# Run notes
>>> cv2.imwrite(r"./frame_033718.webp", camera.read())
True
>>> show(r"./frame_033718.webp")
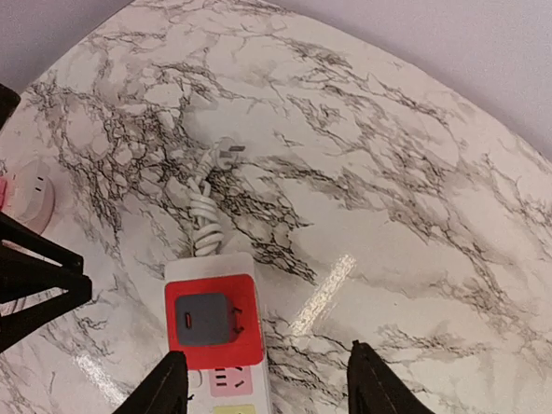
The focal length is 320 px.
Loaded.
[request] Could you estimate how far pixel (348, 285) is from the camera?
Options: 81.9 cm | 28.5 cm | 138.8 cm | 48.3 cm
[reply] 28.5 cm
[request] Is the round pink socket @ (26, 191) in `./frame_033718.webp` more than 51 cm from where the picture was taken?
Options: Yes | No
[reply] No
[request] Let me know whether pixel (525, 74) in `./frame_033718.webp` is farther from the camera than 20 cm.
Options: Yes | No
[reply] Yes
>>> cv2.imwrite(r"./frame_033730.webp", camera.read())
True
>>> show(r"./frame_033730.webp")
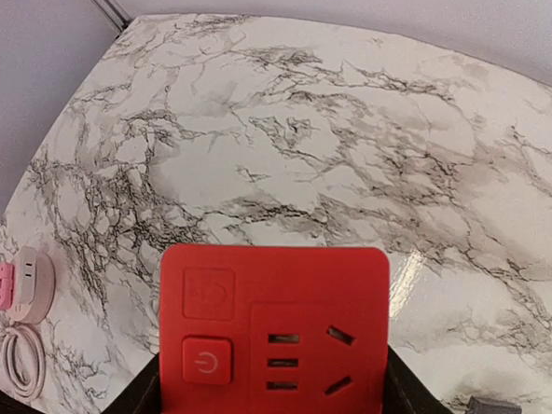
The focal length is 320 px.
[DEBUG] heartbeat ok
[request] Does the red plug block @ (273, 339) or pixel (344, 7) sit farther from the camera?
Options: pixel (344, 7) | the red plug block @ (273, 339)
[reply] pixel (344, 7)
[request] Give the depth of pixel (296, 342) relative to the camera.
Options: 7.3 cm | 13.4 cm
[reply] 7.3 cm
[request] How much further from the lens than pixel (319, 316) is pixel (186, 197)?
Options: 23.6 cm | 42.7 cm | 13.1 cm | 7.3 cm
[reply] 23.6 cm
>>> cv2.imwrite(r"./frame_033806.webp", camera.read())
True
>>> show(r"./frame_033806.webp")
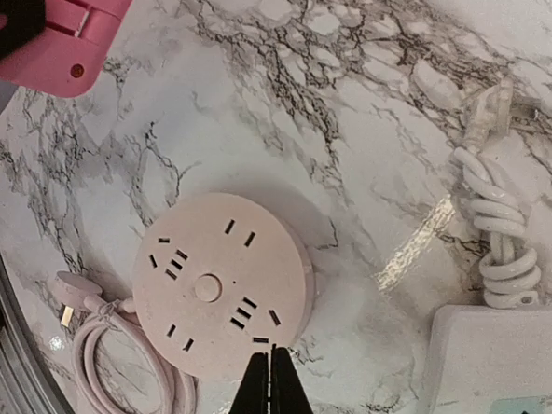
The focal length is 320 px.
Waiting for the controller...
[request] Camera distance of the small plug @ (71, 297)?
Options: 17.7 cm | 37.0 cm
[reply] 17.7 cm
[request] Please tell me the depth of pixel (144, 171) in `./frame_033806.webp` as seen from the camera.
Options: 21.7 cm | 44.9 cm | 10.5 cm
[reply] 21.7 cm
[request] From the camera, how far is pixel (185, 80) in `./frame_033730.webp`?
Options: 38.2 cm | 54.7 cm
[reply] 38.2 cm
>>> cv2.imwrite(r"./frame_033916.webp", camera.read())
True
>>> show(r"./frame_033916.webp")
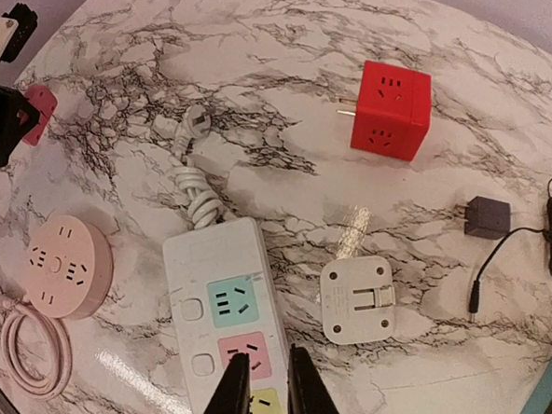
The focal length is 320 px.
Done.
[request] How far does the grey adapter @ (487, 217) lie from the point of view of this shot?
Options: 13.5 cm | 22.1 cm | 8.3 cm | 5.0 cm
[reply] 22.1 cm
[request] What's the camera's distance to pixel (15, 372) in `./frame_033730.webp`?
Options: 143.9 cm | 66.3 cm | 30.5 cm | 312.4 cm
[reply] 30.5 cm
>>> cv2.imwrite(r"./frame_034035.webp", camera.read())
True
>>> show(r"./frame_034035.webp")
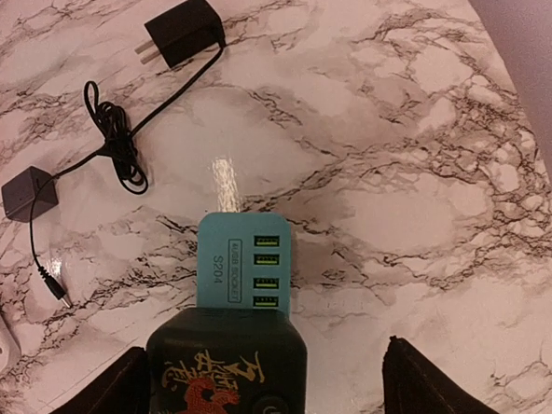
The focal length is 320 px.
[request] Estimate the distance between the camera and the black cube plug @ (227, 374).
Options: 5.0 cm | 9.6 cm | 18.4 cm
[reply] 9.6 cm
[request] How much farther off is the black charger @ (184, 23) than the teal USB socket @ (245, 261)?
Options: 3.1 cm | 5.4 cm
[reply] 3.1 cm
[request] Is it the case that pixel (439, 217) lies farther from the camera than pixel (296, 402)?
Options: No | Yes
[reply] Yes
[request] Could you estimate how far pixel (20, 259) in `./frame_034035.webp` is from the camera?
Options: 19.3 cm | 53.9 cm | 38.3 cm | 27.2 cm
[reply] 19.3 cm
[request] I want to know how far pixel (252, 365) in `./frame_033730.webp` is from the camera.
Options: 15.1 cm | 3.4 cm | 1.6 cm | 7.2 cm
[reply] 7.2 cm
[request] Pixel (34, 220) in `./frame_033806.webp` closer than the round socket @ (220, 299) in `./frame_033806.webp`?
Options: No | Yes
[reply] No
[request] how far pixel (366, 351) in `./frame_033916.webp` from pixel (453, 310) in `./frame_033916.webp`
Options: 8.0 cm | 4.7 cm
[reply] 8.0 cm
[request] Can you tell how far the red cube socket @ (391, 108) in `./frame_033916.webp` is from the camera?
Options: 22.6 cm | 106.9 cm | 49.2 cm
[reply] 22.6 cm
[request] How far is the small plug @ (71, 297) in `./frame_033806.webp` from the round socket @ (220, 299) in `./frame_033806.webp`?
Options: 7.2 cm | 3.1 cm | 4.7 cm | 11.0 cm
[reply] 11.0 cm
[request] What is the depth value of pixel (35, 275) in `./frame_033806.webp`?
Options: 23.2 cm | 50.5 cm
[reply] 23.2 cm
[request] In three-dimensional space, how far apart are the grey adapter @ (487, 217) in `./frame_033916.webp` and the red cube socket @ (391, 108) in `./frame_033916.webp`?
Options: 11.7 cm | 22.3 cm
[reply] 11.7 cm
